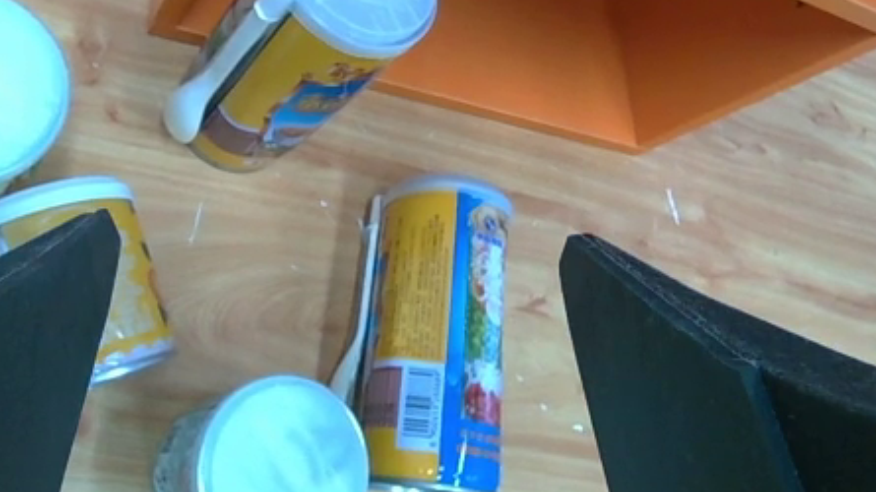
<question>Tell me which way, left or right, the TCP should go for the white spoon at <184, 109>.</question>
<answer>Left</answer>
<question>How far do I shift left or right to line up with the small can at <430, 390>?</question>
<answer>3.7cm to the right</answer>
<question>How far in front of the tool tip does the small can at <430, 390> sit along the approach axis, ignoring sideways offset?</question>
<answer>Around 5.2cm</answer>
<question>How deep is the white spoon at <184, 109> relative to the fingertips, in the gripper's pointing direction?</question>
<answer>Around 15.3cm</answer>
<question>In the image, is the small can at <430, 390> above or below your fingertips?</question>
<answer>Below</answer>
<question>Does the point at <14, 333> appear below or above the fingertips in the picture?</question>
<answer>Below</answer>
